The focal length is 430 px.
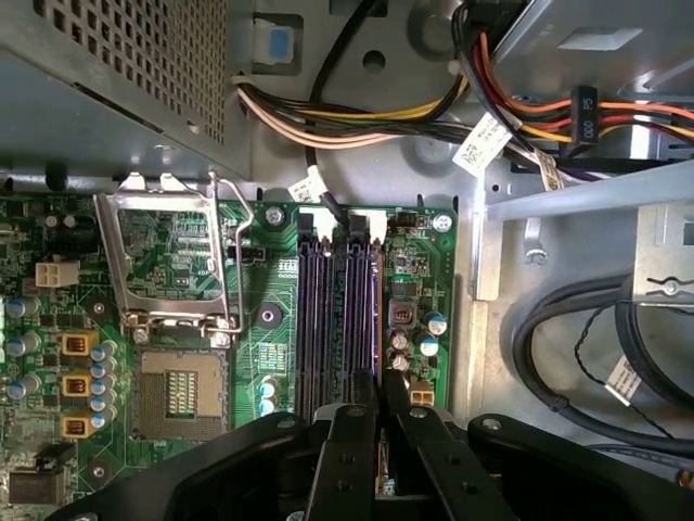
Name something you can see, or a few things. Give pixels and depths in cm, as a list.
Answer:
- ram [376,309]: 17.4 cm
- open processor socket [175,384]: 18.8 cm

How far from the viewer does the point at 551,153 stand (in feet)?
0.554

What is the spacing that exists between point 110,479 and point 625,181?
0.741ft

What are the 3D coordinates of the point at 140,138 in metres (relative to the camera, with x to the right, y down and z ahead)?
(-0.052, -0.032, 0.106)

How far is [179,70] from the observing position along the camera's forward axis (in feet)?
0.367

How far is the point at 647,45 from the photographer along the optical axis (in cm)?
12.6

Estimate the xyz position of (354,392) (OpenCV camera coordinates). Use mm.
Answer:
(2, 45, 154)

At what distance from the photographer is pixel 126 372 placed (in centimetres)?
18.8

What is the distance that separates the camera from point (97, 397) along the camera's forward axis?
182 mm

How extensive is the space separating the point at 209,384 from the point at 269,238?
7.0 centimetres

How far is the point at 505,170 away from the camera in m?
0.186

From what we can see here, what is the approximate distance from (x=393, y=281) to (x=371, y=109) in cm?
7.7

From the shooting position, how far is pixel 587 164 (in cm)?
16.3

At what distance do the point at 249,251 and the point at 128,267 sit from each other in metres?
0.049

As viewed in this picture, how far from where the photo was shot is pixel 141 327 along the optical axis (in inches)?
7.25

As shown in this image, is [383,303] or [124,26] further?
[383,303]

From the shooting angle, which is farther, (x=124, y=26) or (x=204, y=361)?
(x=204, y=361)

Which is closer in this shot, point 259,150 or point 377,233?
point 377,233
